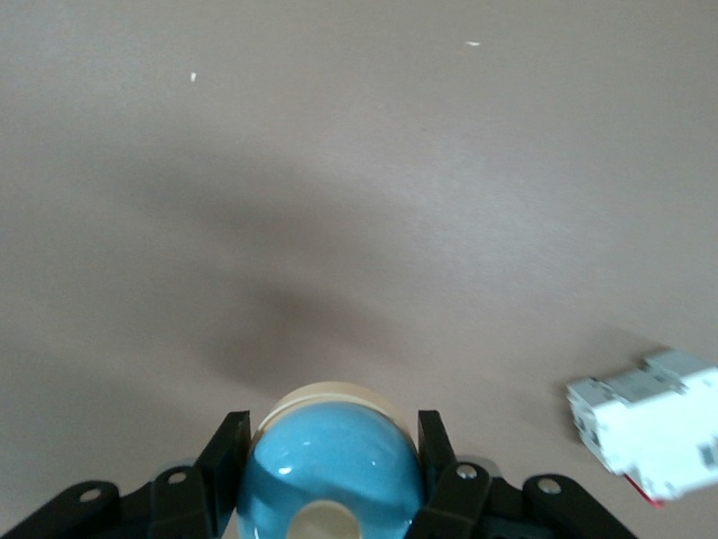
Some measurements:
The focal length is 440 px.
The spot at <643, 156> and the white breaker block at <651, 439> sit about 16.4 centimetres from each other.
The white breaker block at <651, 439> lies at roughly 24.4 centimetres from the camera.
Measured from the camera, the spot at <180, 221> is 27.0 centimetres away.
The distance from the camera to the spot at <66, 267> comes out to 27.6 centimetres.
